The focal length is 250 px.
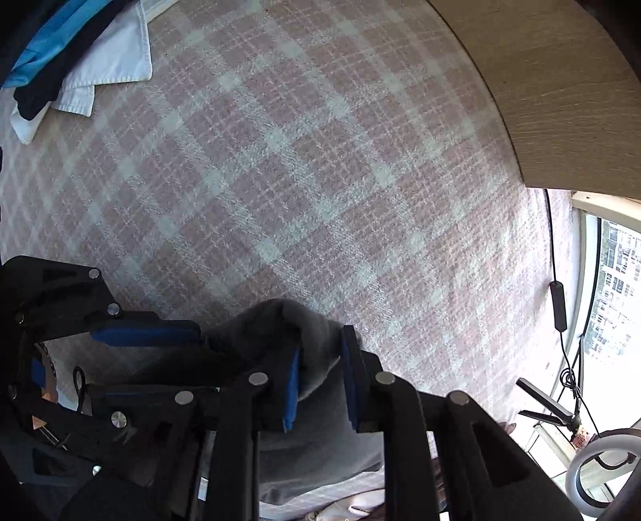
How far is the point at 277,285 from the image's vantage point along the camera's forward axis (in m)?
0.160

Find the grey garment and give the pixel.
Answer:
(281,321)

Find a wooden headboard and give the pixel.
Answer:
(561,100)

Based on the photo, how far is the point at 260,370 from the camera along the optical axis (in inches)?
3.47

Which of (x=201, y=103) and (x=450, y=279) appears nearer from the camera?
(x=201, y=103)

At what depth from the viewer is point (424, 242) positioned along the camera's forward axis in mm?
173

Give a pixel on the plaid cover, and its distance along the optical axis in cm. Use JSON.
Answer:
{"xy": [321, 180], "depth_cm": 14.4}

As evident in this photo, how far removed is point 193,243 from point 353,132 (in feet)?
0.403

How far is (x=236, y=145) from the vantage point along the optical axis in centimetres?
12.7

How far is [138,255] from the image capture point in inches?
5.29

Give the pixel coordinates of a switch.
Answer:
(557, 305)

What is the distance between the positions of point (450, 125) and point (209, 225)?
186 millimetres

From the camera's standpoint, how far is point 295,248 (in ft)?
0.508

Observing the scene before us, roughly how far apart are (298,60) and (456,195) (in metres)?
0.150

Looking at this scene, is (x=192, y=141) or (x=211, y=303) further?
(x=211, y=303)

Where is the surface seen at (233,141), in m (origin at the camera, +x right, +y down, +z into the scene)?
(-0.052, -0.075, 0.125)

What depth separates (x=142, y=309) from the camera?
0.147 metres

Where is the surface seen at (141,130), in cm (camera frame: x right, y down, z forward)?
(-11.7, -8.9, 10.8)

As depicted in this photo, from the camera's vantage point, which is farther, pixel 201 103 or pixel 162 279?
pixel 162 279

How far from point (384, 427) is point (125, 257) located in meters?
0.181

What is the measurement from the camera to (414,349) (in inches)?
8.22
